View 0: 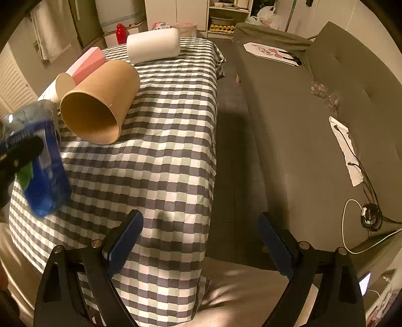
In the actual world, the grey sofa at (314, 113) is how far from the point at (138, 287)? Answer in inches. Roughly 29.5 inches.
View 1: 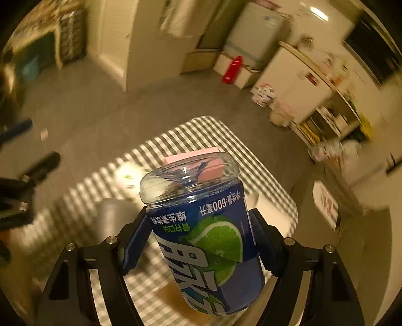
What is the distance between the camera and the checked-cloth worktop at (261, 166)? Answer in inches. Roughly 15.3 inches.
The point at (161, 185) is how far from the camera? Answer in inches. Roughly 3.5 inches.
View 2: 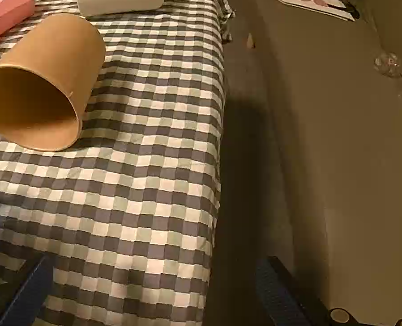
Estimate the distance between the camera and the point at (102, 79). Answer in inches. Roughly 9.3 inches.
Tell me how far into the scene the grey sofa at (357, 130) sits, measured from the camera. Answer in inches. Roughly 21.2 inches.
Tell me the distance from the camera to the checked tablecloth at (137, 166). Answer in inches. Roughly 7.7 inches.
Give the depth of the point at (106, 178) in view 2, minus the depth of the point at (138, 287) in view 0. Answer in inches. 3.1 inches.
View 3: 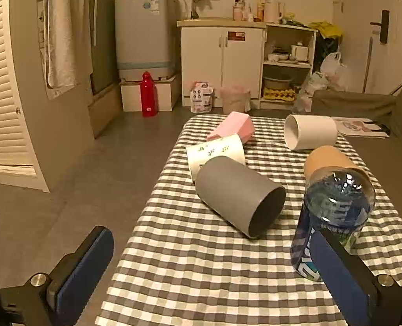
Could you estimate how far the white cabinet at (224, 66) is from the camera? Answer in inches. Roughly 76.3 inches.
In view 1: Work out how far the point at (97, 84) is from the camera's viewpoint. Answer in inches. Roughly 38.0 inches.
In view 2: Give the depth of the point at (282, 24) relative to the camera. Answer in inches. Roughly 27.7 inches.
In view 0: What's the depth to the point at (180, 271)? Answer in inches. Roughly 4.6 inches.
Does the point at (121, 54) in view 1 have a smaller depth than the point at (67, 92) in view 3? Yes.
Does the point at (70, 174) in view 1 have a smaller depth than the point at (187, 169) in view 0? No.
